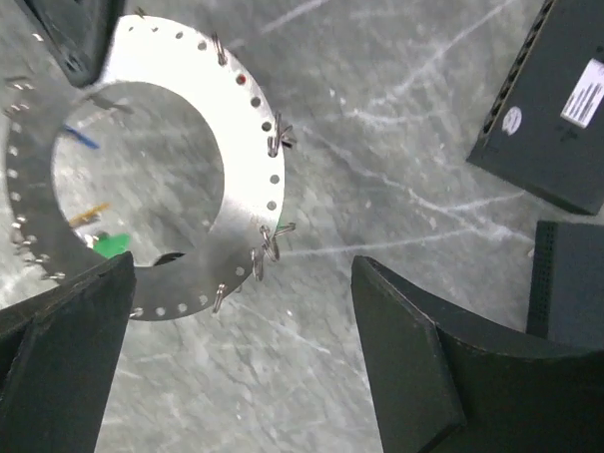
distance from camera to the black box at pixel (595, 63) (inches):
12.6
required lateral move for the black box at pixel (595, 63):
right
